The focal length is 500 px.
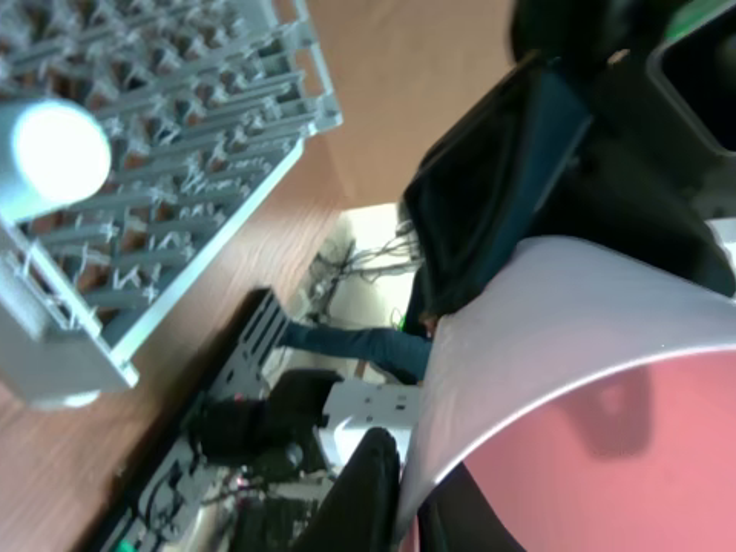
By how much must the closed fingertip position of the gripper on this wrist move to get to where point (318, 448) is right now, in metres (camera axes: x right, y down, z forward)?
(-0.047, 0.114, 0.335)

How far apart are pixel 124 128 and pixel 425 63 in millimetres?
473

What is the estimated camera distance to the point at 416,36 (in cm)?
73.9

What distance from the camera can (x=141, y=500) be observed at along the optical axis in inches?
16.87

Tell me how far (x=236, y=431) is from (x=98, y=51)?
35.3cm

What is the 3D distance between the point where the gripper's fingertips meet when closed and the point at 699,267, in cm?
12.2

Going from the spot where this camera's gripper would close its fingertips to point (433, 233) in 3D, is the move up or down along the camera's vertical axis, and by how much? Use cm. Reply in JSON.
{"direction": "up", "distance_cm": 4.5}

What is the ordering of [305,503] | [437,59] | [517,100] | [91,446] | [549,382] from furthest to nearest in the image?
1. [305,503]
2. [437,59]
3. [91,446]
4. [517,100]
5. [549,382]

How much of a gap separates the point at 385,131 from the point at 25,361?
643mm

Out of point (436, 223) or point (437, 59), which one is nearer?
point (436, 223)

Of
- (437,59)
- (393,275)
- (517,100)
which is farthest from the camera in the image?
(393,275)

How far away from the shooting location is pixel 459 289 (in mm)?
114

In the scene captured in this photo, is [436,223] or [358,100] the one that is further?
[358,100]

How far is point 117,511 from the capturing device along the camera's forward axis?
42.3cm

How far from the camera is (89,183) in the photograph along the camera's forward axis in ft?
1.034

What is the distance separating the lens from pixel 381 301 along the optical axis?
3.230 metres

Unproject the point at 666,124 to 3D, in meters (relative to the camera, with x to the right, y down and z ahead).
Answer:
(0.091, -0.046, 0.146)

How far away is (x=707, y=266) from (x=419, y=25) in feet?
2.249

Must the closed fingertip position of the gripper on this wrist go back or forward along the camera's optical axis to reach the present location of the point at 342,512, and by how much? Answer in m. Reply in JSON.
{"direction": "back", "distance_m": 0.033}

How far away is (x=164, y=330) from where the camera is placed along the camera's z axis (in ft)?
1.646

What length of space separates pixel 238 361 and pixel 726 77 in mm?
521

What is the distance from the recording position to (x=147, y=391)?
0.475 meters

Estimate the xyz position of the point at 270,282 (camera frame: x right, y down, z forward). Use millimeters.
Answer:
(-131, 9, 685)

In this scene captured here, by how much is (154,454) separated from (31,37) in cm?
35.5

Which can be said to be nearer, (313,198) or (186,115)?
(186,115)

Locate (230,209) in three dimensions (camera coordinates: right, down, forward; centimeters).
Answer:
(-15.0, -7.3, 55.6)

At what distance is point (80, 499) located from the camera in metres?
0.402
